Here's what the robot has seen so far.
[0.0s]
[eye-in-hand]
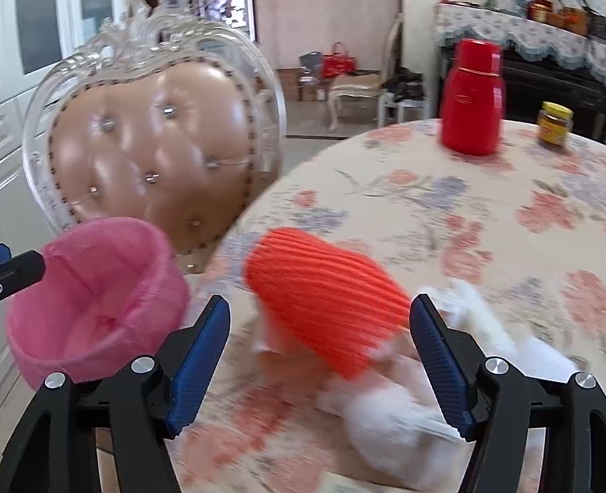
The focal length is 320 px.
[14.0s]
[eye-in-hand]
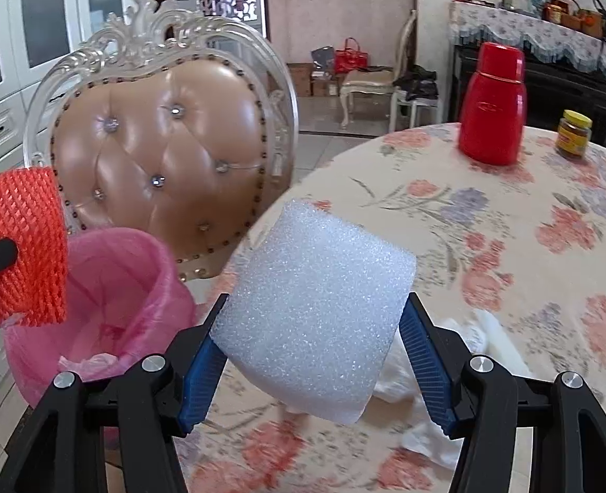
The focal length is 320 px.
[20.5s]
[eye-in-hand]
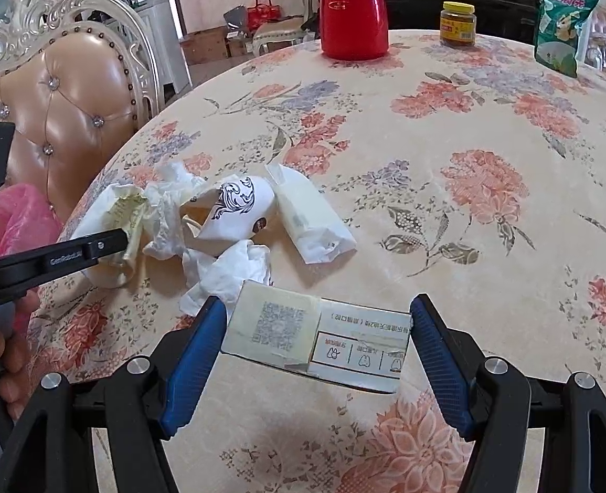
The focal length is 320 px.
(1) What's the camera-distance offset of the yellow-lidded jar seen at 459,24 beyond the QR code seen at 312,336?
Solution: 420 mm.
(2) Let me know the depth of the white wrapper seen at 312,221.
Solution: 224 mm.
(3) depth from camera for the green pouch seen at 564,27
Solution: 399 mm.
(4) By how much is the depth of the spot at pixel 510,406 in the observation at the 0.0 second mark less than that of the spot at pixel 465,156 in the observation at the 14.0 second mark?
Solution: 507 mm.
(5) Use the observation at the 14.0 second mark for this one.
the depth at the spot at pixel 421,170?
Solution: 523 mm.
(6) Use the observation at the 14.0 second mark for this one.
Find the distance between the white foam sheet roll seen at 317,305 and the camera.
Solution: 94 mm.
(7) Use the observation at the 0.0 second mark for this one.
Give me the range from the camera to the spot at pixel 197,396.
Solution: 81 mm.
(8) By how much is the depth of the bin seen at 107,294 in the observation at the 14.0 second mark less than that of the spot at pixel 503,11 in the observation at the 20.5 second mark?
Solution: 1106 mm.
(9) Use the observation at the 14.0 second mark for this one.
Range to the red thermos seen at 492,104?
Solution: 477 mm.
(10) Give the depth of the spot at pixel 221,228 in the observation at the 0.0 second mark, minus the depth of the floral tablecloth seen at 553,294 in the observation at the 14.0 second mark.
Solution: 372 mm.
